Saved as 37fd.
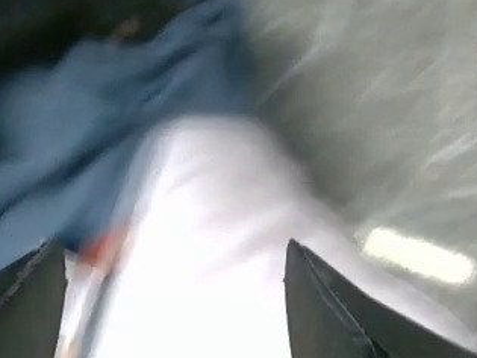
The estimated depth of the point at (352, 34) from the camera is 50.9 cm.
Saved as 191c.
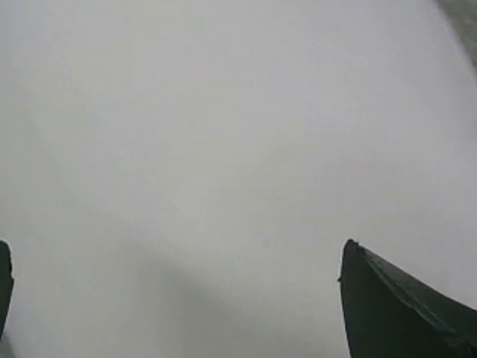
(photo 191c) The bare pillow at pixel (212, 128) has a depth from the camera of 24.2 cm.
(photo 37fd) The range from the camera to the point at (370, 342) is 8.7 cm.
